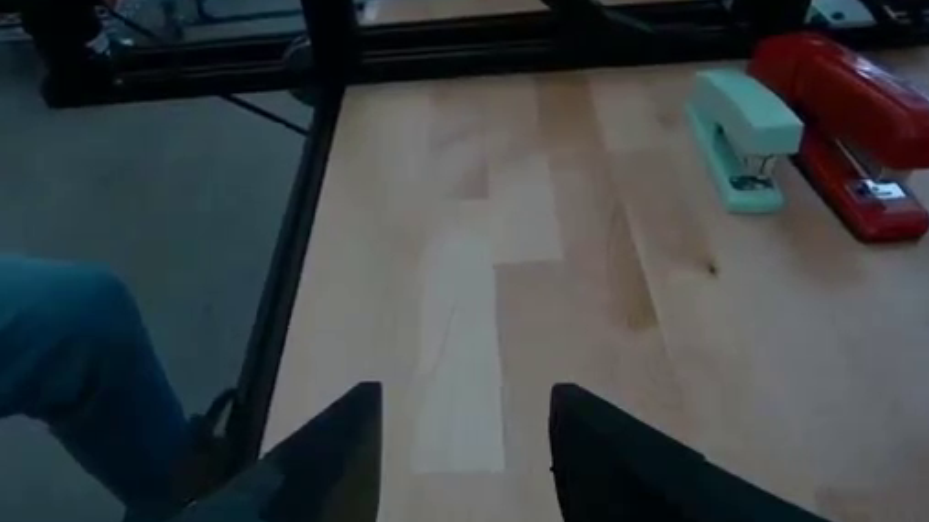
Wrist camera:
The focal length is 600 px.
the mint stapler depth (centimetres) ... 34.9
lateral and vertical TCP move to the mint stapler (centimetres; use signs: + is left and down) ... (-18.7, -3.1)
